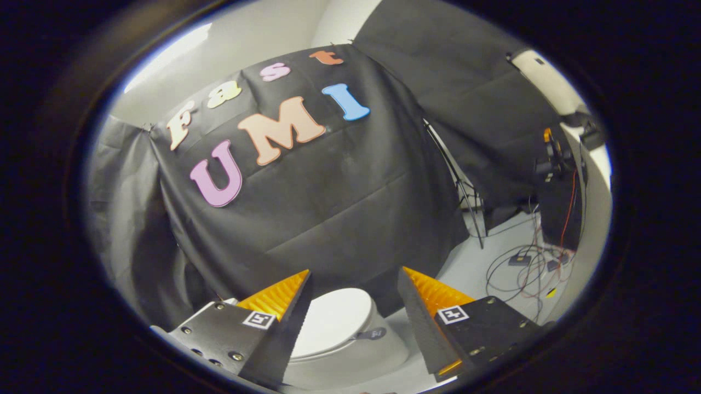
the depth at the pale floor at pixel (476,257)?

Depth: 79.2 cm.

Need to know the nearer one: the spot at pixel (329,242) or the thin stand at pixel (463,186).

The spot at pixel (329,242) is the nearer one.

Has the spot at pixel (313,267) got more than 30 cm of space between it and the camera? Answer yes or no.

yes

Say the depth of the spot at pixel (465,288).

62.6 cm, roughly.

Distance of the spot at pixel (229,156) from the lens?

Around 70.9 cm.

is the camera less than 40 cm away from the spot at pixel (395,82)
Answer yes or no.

no

